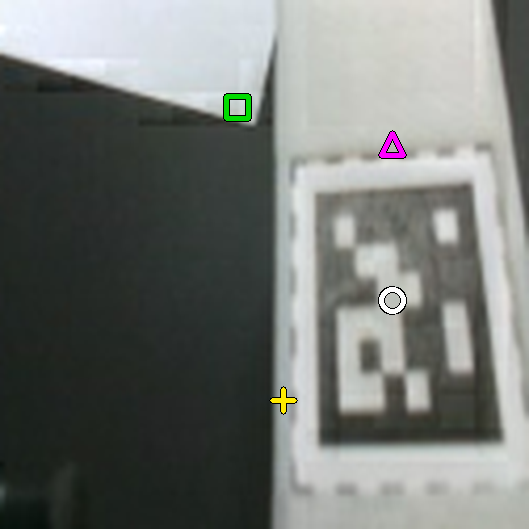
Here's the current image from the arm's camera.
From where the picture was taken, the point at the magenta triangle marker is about 8.4 centimeters away.
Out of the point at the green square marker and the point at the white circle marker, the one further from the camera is the point at the green square marker.
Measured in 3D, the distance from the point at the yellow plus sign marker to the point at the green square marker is 6.1 centimeters.
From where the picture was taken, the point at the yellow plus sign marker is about 7.5 centimeters away.
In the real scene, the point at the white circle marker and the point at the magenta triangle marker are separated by 1.3 centimeters, point to point.
